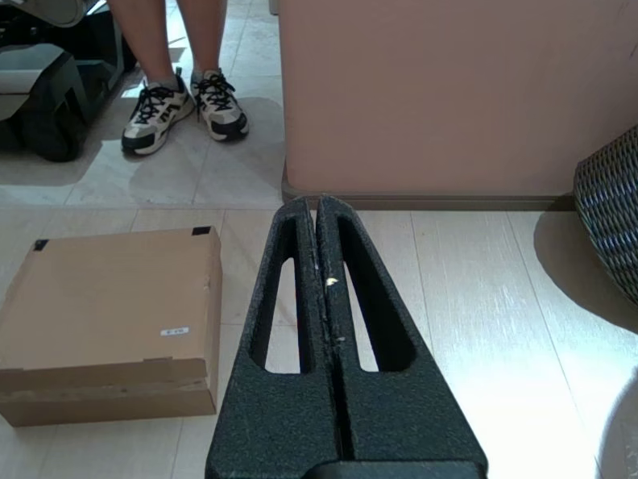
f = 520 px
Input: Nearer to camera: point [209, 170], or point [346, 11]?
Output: point [346, 11]
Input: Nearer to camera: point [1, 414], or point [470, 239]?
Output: point [1, 414]
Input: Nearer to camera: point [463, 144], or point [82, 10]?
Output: point [463, 144]
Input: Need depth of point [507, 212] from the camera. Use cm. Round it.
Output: 113
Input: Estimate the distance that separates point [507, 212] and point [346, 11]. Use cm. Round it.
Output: 54
